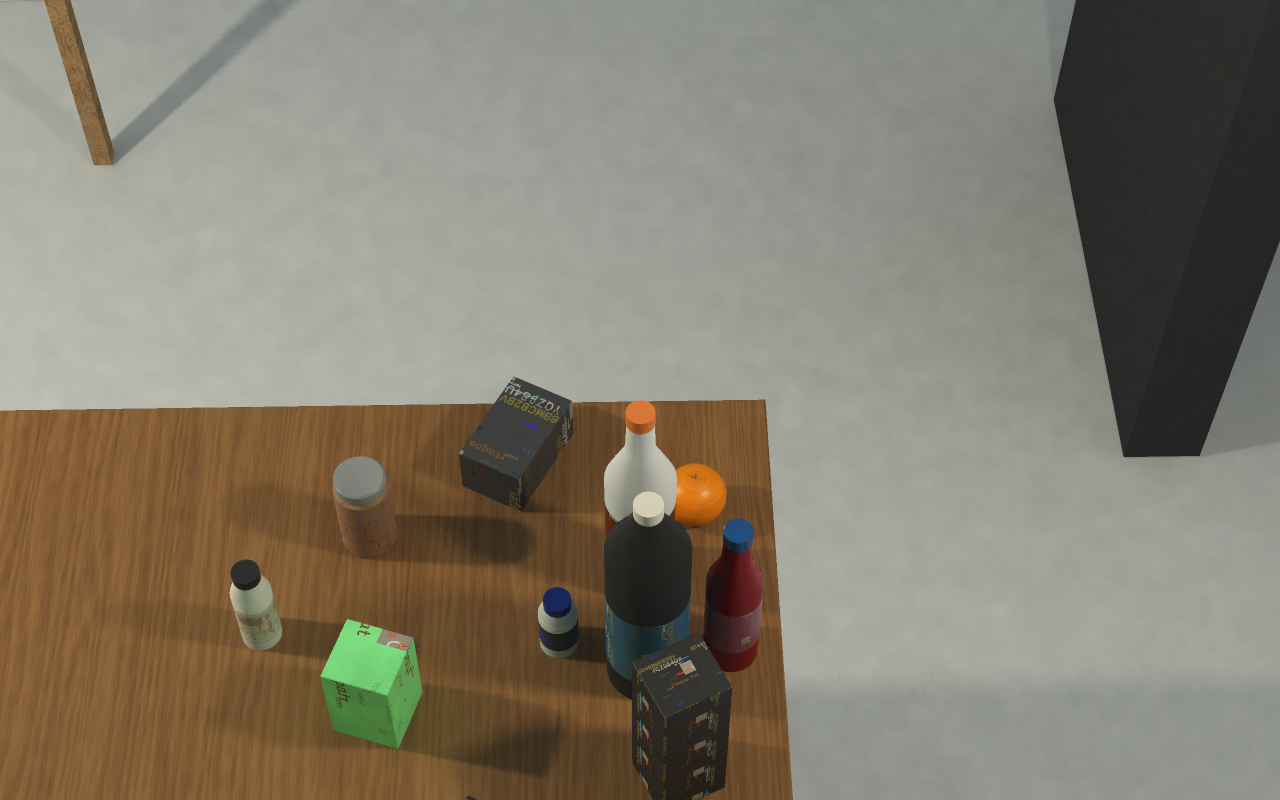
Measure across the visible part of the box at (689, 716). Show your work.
Physical size ≈ 10.0 cm
Edges: (632, 716), (729, 716)
Apparent size = 729 − 632 = 97 px
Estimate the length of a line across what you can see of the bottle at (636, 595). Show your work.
Physical size ≈ 8.5 cm
Edges: (605, 595), (690, 595)
Apparent size = 690 − 605 = 85 px
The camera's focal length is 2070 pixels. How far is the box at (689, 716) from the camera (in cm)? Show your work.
Depth = focal length × physical size / apparent size = 2070 × 10.0 / 97 = 213.4 cm
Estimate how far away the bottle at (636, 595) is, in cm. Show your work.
Depth = focal length × physical size / apparent size = 2070 × 8.5 / 85 = 207.0 cm
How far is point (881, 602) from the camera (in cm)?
322.2
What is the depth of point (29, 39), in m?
3.983
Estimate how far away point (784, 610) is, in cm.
321.3
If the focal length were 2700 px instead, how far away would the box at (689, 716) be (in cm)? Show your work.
Depth = focal length × physical size / apparent size = 2700 × 10.0 / 97 = 278.4 cm
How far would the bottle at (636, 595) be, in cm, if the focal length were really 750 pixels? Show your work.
Depth = focal length × physical size / apparent size = 750 × 8.5 / 85 = 75.0 cm
